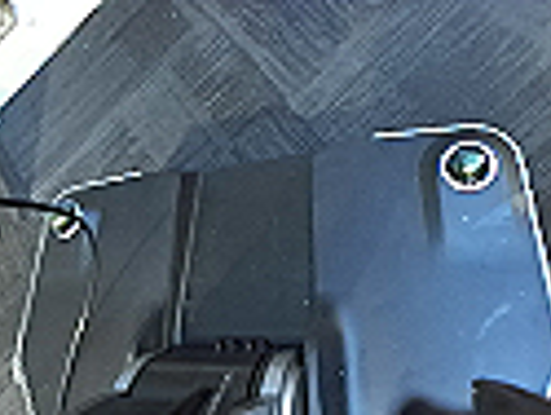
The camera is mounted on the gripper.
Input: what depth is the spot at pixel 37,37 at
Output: 103 centimeters
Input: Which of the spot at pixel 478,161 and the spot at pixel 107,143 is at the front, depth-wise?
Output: The spot at pixel 478,161
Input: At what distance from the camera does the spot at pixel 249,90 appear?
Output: 84 centimeters
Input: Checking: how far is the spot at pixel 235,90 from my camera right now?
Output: 85 centimeters
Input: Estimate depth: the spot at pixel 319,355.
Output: 40 centimeters
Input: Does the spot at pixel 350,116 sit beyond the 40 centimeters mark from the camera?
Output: Yes
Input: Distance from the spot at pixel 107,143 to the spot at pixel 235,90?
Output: 35 centimeters
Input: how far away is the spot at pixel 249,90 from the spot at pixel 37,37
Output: 62 centimeters
